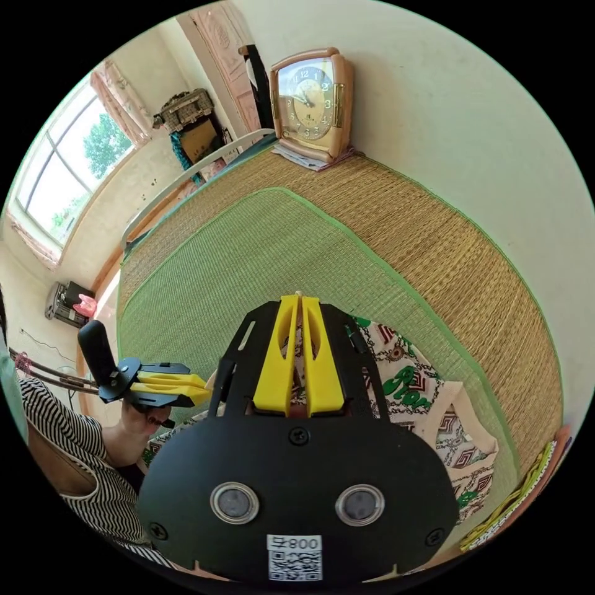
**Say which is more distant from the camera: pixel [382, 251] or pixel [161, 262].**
Pixel [161, 262]

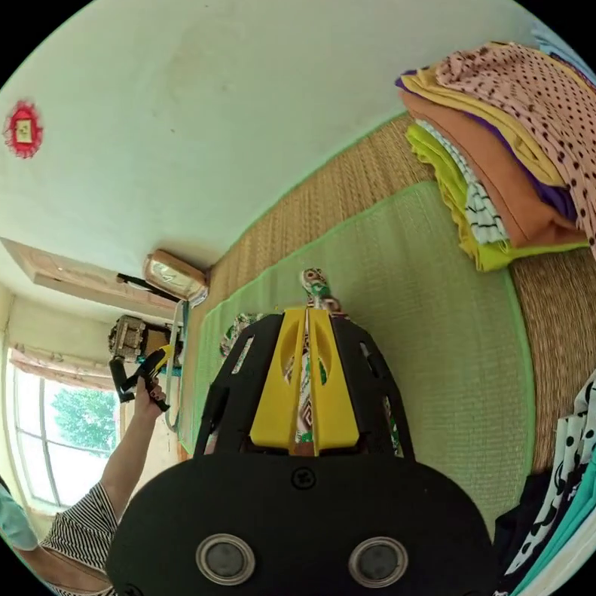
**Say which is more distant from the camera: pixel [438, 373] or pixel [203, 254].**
Pixel [203, 254]

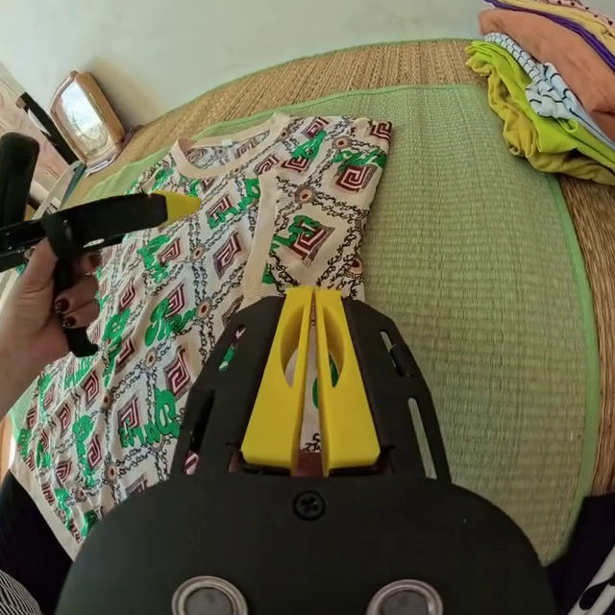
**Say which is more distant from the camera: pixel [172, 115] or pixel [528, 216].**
Pixel [172, 115]

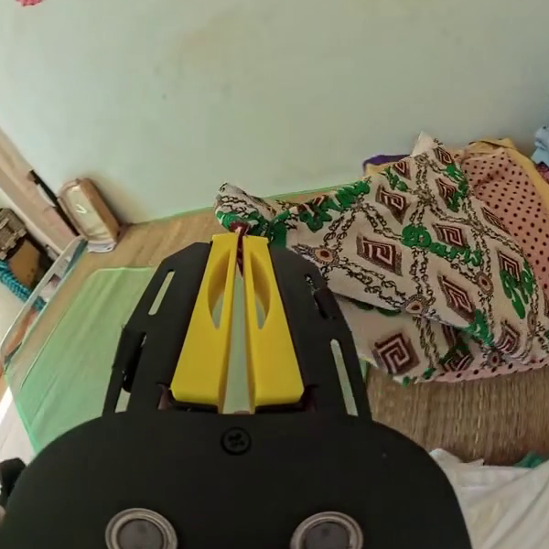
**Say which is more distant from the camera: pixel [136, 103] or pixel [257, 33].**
Pixel [136, 103]

